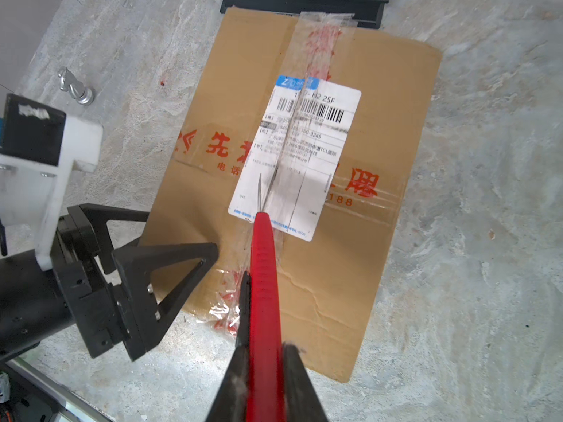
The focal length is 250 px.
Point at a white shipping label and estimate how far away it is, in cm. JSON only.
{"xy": [301, 146], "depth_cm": 20.5}
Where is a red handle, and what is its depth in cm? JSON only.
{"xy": [264, 406], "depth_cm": 6.8}
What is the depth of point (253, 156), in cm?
21.1
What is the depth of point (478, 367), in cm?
27.9
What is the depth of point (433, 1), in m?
0.35
